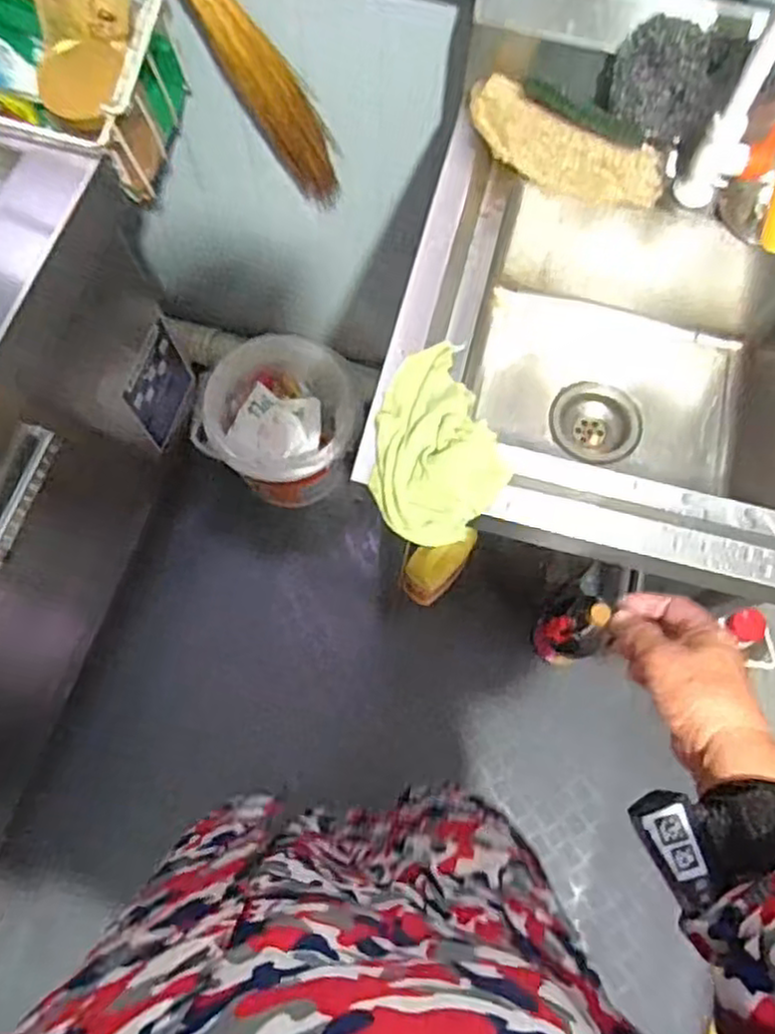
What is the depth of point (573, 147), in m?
0.697
